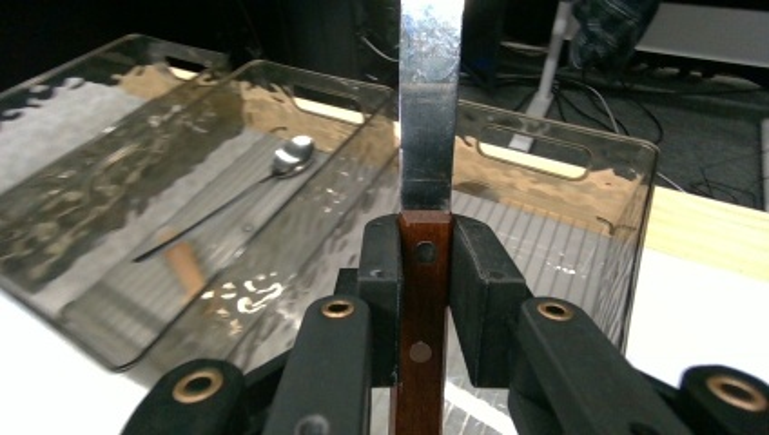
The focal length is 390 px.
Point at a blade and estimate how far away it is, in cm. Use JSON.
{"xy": [430, 17], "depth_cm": 8.1}
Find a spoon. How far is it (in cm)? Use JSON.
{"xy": [292, 160], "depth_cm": 36.4}
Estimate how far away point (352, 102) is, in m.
0.364
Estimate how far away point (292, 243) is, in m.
0.257
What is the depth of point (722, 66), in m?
1.674
